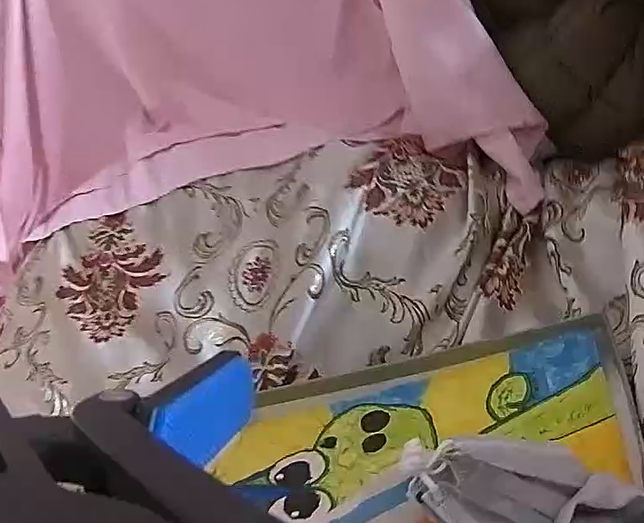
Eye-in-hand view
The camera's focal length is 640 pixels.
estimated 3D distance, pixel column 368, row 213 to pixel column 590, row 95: 10.5 in
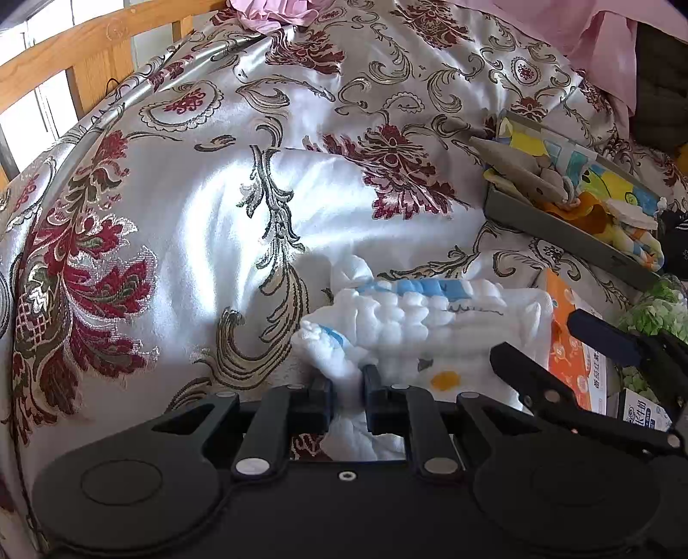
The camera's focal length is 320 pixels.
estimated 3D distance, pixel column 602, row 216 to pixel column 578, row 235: 2.5 in
